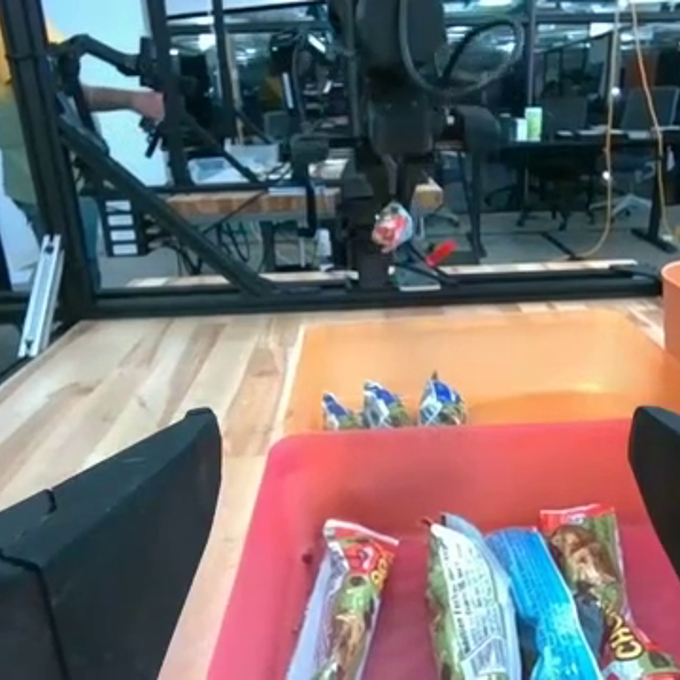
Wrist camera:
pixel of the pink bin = column 408, row 463
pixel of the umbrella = Not in this picture
